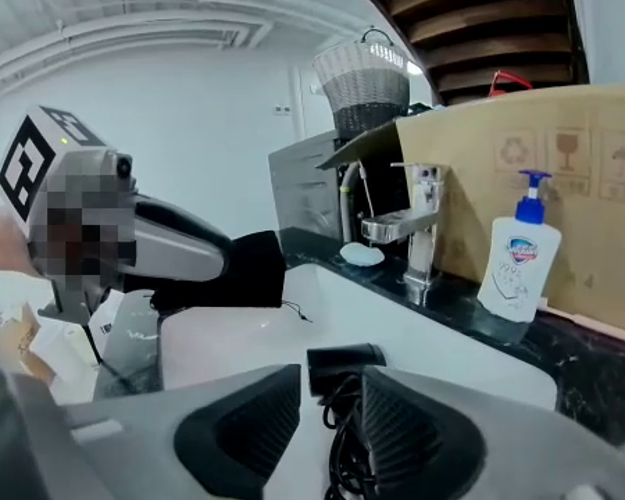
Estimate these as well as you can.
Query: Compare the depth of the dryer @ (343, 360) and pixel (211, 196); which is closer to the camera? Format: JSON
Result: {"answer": "dryer @ (343, 360)"}
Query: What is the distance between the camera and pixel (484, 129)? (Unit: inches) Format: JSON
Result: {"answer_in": 7.3}
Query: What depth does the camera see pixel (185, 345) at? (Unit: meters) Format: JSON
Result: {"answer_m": 0.256}
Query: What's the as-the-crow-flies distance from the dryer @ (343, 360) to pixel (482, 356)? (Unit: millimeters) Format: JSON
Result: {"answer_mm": 184}
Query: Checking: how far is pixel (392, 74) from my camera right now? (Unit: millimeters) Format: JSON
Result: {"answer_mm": 676}
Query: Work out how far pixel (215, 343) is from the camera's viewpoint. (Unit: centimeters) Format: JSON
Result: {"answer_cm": 30.6}
